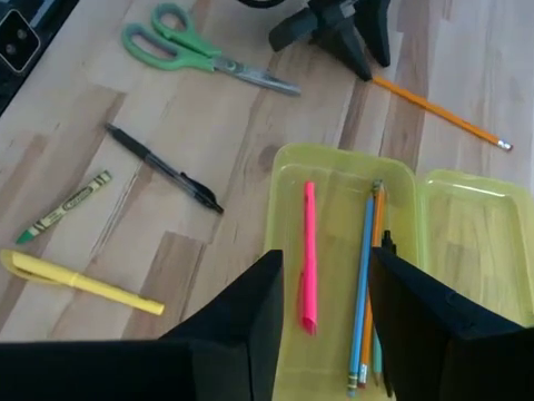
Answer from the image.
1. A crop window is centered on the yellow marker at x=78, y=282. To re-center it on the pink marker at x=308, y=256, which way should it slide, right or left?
Right.
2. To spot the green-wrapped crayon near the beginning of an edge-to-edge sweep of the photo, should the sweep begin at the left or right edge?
Left.
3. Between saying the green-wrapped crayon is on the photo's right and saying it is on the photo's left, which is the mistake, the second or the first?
The first.
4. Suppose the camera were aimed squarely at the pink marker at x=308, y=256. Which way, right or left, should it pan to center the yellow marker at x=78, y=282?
Left.
